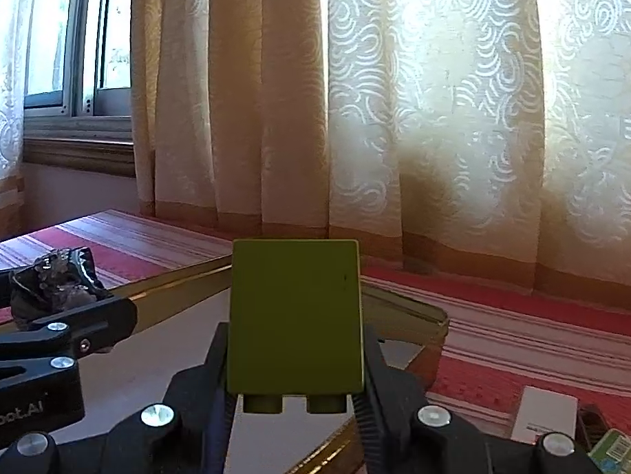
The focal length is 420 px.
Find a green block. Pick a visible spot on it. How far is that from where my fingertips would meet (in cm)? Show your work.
Where the fingertips would meet: at (294, 343), depth ≈ 12.9 cm
Green block: at (295, 303), depth ≈ 9.6 cm
Ahead = object depth - fingertip depth = 9.6 - 12.9 = -3.3 cm
Right of the fingertips ≈ 0.0 cm
Down from the fingertips ≈ -1.9 cm
Straight-line distance = √(ahead² + right² + down²) = √((-3.3)² + 0.0² + (-1.9)²) = 3.8 cm
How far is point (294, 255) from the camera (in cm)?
10.0
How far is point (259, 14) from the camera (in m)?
0.47
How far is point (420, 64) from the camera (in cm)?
45.8
